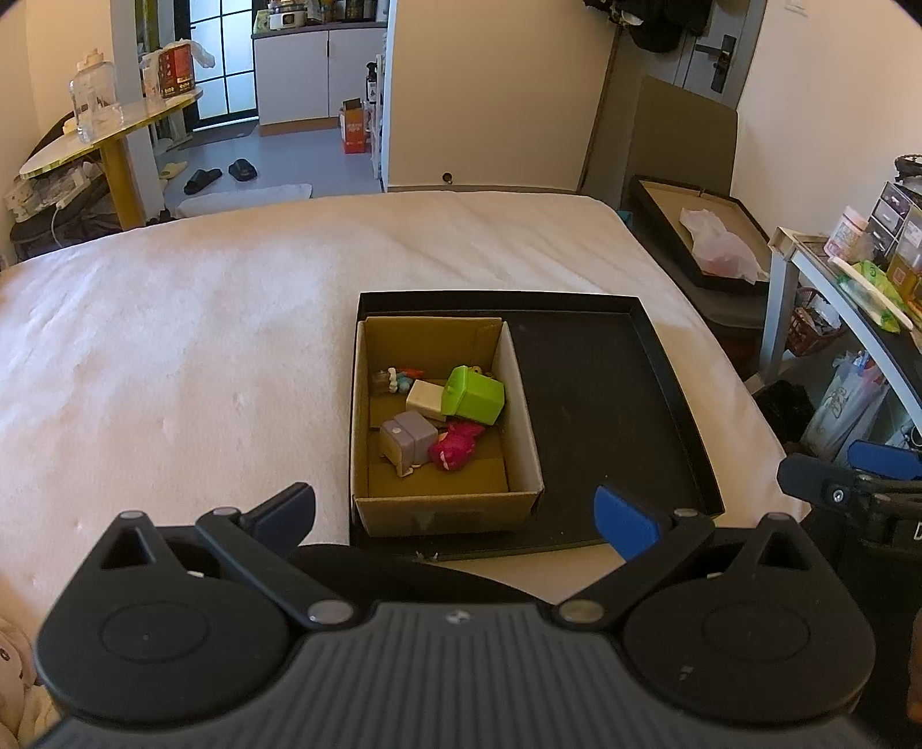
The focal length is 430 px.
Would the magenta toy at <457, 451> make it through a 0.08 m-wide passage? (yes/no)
Yes.

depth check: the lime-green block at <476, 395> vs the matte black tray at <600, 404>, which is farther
The matte black tray is the farther one.

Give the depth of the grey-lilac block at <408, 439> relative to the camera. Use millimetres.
Estimated at 394 mm.

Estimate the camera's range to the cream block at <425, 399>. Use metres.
Estimated at 0.449 m.

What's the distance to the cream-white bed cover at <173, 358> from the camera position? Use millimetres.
Estimated at 490 mm.

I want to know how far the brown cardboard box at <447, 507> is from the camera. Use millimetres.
Estimated at 323 mm.

